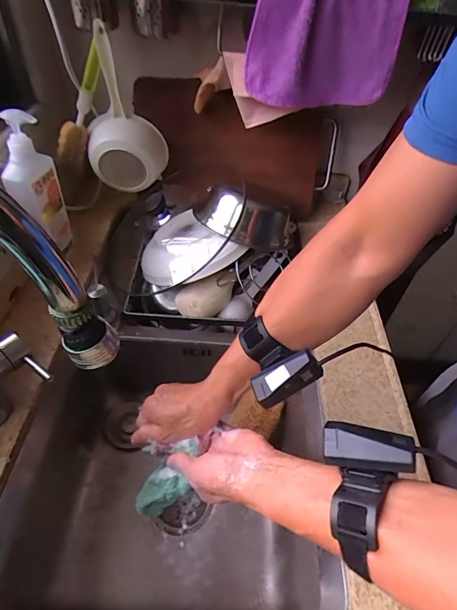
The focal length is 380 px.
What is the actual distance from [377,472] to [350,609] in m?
0.178

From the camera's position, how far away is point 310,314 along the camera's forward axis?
377 mm

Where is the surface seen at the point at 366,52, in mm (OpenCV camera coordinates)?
(202, -368, 552)

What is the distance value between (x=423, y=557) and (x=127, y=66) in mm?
763

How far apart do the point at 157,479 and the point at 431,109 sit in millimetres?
452

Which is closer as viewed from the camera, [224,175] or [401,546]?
[401,546]

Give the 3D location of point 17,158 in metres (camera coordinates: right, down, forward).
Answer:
(-0.284, -0.197, 0.510)

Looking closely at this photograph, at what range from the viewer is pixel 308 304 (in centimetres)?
37.4

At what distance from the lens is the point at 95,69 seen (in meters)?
0.584

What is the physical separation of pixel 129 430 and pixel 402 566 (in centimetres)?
51.0

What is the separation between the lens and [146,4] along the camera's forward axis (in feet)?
1.899

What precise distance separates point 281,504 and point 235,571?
1.026 ft

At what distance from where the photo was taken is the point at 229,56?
57.4cm

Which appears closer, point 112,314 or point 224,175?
point 112,314

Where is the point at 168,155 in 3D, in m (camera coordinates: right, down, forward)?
(-0.111, -0.273, 0.694)

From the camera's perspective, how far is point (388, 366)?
1.823 ft

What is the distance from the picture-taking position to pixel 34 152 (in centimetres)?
53.4

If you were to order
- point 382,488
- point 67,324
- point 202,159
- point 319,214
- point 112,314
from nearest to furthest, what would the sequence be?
point 67,324 < point 382,488 < point 112,314 < point 202,159 < point 319,214

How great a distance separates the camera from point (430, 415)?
1.643ft

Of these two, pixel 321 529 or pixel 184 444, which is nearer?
pixel 321 529

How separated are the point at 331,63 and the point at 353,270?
1.269ft

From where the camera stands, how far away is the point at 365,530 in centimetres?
27.8

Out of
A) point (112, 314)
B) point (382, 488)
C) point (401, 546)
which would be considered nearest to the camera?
point (401, 546)
